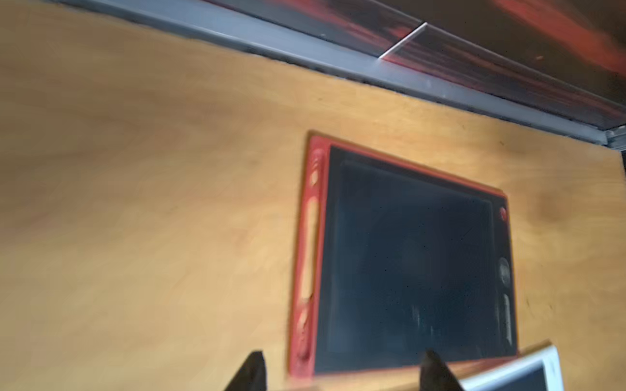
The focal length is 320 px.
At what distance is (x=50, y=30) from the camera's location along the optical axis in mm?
167

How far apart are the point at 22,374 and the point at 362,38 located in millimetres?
257

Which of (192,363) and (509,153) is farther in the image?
(509,153)

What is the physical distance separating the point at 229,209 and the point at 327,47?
0.139 m

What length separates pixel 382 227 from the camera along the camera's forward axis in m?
0.238

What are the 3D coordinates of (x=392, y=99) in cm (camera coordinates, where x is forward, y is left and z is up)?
(26.9, -6.9, 7.7)

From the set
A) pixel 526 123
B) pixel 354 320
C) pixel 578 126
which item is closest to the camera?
pixel 354 320

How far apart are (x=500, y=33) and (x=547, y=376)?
0.988 feet

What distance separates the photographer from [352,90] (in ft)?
0.823

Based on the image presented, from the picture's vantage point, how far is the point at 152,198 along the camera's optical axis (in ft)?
0.574

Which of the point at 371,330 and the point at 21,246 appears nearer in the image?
the point at 21,246

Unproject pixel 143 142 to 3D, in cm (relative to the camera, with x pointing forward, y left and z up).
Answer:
(17.7, 8.9, 2.7)

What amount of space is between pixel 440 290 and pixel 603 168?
16.02 inches

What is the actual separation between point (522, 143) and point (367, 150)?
231 millimetres

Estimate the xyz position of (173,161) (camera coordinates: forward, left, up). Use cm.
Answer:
(18.3, 7.5, 1.8)

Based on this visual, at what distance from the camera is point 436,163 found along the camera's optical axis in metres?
0.282

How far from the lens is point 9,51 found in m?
0.158

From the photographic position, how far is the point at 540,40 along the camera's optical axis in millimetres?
252

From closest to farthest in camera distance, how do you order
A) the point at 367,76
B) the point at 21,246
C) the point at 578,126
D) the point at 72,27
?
1. the point at 21,246
2. the point at 72,27
3. the point at 367,76
4. the point at 578,126

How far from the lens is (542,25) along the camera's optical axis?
0.232m

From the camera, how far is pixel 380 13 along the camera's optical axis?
0.214 m

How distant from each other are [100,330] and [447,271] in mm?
233

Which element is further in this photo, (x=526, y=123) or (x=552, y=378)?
(x=526, y=123)
